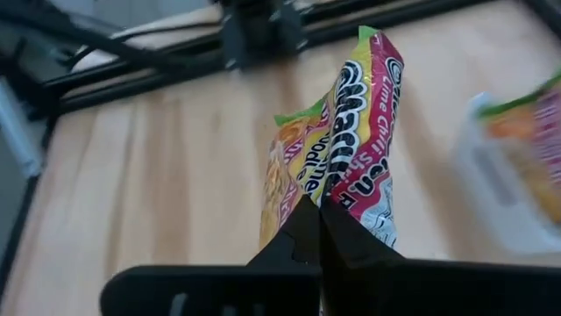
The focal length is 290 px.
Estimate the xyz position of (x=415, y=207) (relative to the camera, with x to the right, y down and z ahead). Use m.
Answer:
(0.137, 0.050, 0.297)

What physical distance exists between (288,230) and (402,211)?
25.6 cm

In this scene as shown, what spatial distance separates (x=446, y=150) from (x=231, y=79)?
0.309 meters

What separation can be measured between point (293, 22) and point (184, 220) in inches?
12.44

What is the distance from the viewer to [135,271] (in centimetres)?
3.5

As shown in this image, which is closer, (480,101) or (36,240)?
(480,101)

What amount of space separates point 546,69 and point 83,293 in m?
0.606

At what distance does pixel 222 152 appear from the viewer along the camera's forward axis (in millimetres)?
374

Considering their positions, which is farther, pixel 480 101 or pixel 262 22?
pixel 262 22

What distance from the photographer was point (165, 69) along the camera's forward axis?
43.6 centimetres

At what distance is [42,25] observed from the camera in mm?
350

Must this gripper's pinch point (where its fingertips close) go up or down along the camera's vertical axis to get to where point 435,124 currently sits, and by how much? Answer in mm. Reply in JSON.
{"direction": "up", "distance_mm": 61}

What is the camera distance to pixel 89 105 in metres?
0.458

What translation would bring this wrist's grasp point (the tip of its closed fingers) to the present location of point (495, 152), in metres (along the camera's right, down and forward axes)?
(0.167, -0.025, 0.127)

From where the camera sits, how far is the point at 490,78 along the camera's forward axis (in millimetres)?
353

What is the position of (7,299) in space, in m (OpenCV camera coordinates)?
(-0.323, 0.162, 0.328)

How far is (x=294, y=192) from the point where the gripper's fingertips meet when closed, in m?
0.021

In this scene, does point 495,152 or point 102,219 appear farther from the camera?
point 102,219

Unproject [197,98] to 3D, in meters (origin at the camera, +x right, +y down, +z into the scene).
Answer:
(-0.131, -0.093, 0.428)

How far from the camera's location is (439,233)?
0.281m

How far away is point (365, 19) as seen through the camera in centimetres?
42.2

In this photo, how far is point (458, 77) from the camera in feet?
1.189

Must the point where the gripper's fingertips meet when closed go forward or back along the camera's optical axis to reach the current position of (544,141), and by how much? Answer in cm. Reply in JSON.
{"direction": "forward", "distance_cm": 11.0}

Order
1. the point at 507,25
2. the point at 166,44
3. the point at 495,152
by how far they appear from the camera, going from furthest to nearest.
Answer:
the point at 166,44, the point at 507,25, the point at 495,152

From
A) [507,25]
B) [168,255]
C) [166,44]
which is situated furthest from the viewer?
[166,44]
